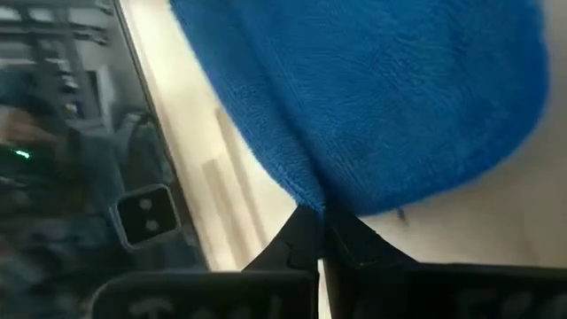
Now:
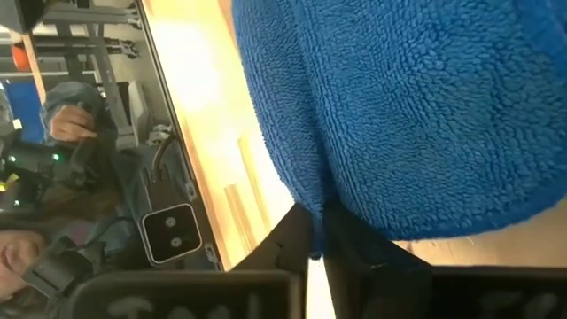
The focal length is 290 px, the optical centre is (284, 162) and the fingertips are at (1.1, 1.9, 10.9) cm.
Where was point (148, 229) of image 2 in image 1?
[121, 212]
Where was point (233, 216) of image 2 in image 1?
[213, 196]
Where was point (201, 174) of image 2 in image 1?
[178, 151]
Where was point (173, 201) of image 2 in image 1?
[148, 181]
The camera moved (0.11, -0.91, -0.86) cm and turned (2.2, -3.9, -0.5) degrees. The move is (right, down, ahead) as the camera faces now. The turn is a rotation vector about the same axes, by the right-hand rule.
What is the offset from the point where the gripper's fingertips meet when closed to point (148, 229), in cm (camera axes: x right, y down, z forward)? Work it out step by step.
Same point in image 1: (121, 212)
Lens distortion: small
With the camera's turn undone = (121, 212) rotated by (-2.2, 3.9, 0.5) degrees = (145, 220)
Parallax in y = 220 - 229 = -9 px, too small to triangulate
Depth: about 24.3 cm
Right of the camera = (x - centre x) * depth / focal length = (148 - 284) * 24.3 / 290 = -11.4 cm
Down from the camera = (y - centre y) * depth / focal length = (229 - 162) * 24.3 / 290 = 5.6 cm
From the fingertips = (right, down, depth) - fingertips = (-11.4, 5.6, 24.3) - (1.1, 1.9, 10.9) = (-12.5, 3.7, 13.4) cm
Between the fingers? no
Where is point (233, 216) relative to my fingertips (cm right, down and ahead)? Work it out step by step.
Same point in image 1: (213, 196)
Lens distortion: small
With the camera's turn undone = (213, 196) rotated by (-2.2, 3.9, 0.5) degrees = (233, 206)
Parallax in y = 206 - 216 = -10 px
Pixels from centre = 206 - 162 = 44 px
Depth = (focal length * move down - pixels from centre * move ahead) / parallax = (290 * (-0.91) - 44 * (-0.86)) / (-10) = (-263.9 - (-37.84)) / (-10) = -226.06 / (-10) = 22.6 cm
Right of the camera = (x - centre x) * depth / focal length = (233 - 284) * 22.6 / 290 = -4.0 cm
Down from the camera = (y - centre y) * depth / focal length = (216 - 162) * 22.6 / 290 = 4.2 cm
From the fingertips = (right, down, depth) - fingertips = (-4.0, 4.2, 22.6) - (1.1, 1.9, 10.9) = (-5.1, 2.3, 11.7) cm
Between the fingers? no
